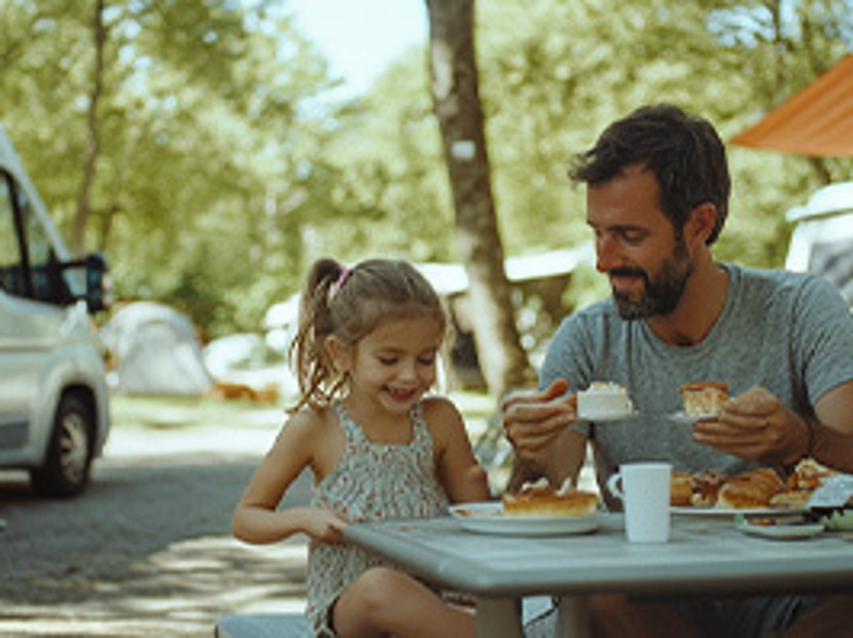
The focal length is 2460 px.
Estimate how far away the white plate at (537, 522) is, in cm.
247.1
